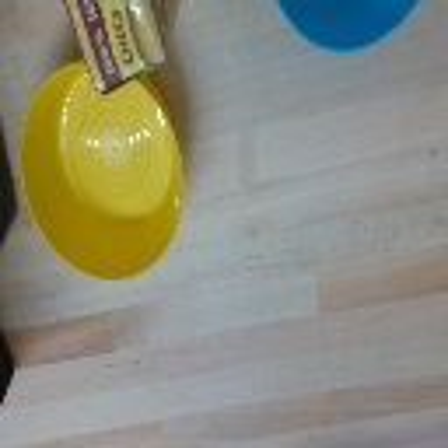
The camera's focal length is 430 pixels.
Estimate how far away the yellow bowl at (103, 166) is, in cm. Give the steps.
True size ≈ 12.4 cm
Edges: (22, 171), (180, 171)
Size in pixels = 180 − 22 = 158 px
Depth = focal length × true size ÷ size in pixels = 430 × 12.4 ÷ 158 = 33.7 cm
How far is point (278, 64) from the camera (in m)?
0.329
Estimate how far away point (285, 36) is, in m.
0.322
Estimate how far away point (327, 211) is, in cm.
37.2
